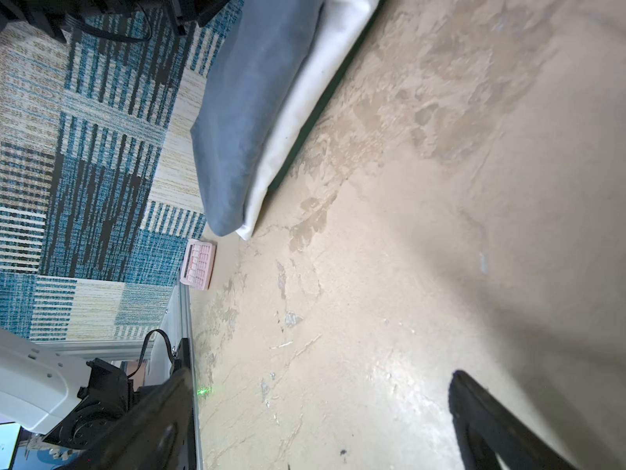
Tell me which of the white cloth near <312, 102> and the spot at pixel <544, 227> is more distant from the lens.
In this photo, of the white cloth near <312, 102> and the spot at pixel <544, 227>, the more distant one is the white cloth near <312, 102>.

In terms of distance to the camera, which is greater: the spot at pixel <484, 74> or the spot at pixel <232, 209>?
Comparing the spot at pixel <484, 74> with the spot at pixel <232, 209>, the object at greater depth is the spot at pixel <232, 209>.

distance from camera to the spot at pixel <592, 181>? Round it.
The spot at pixel <592, 181> lies at roughly 9 centimetres from the camera.

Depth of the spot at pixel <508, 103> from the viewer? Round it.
Relative to the camera, the spot at pixel <508, 103> sits at a depth of 12 centimetres.

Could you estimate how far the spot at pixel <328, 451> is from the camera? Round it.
In camera coordinates, the spot at pixel <328, 451> has a depth of 17 centimetres.

